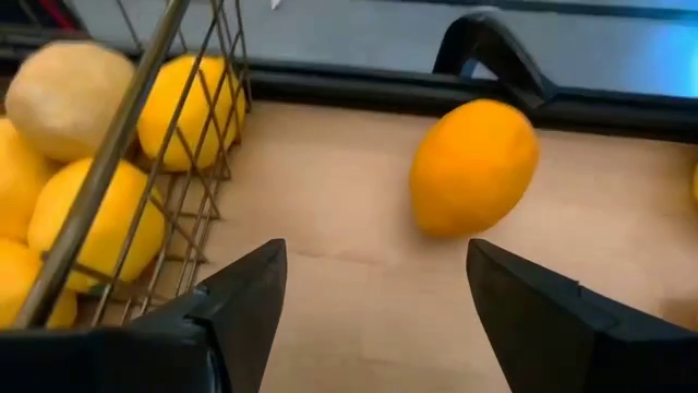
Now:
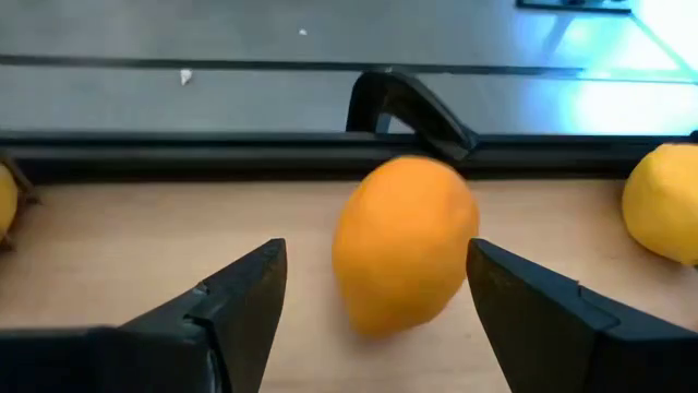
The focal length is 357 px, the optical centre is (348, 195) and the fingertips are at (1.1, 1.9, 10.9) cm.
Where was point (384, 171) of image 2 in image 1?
[462, 112]
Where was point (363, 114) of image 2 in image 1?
[451, 57]
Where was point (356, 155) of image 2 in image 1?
[439, 95]
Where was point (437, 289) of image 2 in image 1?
[490, 213]
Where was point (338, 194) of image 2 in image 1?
[419, 128]
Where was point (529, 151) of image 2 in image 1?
[606, 107]
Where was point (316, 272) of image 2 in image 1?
[396, 183]
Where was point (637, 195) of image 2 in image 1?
out of view
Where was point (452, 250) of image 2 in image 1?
[507, 184]
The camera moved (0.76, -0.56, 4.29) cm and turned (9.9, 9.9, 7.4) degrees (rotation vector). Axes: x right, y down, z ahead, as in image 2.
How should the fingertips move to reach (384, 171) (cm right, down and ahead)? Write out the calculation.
Same point in image 1: (462, 112)
Lens distortion: small
With the camera's turn undone = (462, 112) rotated by (-9.9, -9.9, -7.4) degrees = (388, 168)
Shift in x = 388 - 384 = 4 px, too small to triangulate
Depth by eye ≈ 14.8 cm
Right of the camera = (x - centre x) × depth / focal length = (384 - 348) × 14.8 / 357 = 1.5 cm
Down from the camera = (y - centre y) × depth / focal length = (171 - 195) × 14.8 / 357 = -1.0 cm
From the fingertips = (right, down, depth) - fingertips = (1.5, -1.0, 14.8) - (1.1, 1.9, 10.9) = (0.4, -2.9, 3.9) cm
Would the fingertips close on that exact spot? no
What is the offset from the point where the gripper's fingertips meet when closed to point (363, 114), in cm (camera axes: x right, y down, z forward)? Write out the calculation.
Same point in image 1: (451, 57)
Lens distortion: small
With the camera's turn undone = (451, 57) rotated by (-9.9, -9.9, -7.4) degrees = (370, 120)
Shift in x = 370 - 363 = 7 px, too small to triangulate
Depth by eye ≈ 22.0 cm
Right of the camera = (x - centre x) × depth / focal length = (363 - 348) × 22.0 / 357 = 0.9 cm
Down from the camera = (y - centre y) × depth / focal length = (114 - 195) × 22.0 / 357 = -5.0 cm
From the fingertips = (right, down, depth) - fingertips = (0.9, -5.0, 22.0) - (1.1, 1.9, 10.9) = (-0.2, -6.9, 11.1) cm
Would the fingertips close on that exact spot? no
